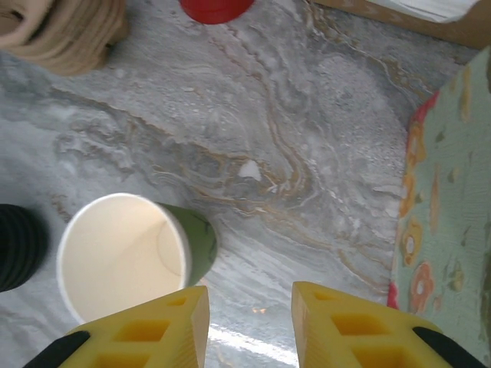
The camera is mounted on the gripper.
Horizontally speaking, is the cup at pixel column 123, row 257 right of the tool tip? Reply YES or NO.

NO

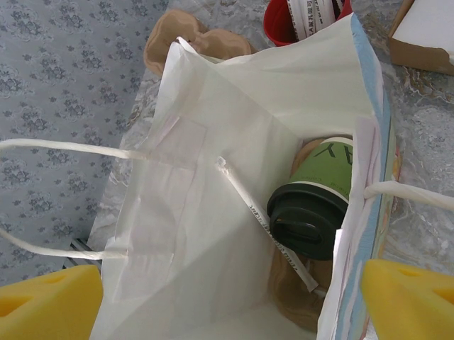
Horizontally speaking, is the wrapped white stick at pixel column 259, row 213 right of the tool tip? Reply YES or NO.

YES

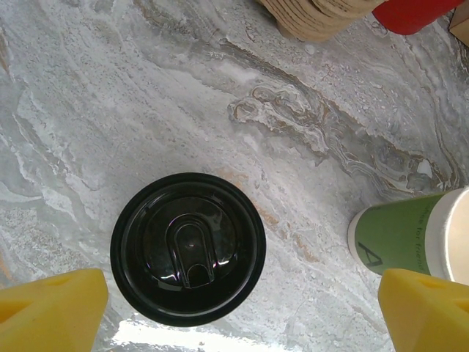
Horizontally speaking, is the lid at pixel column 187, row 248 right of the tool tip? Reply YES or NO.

NO

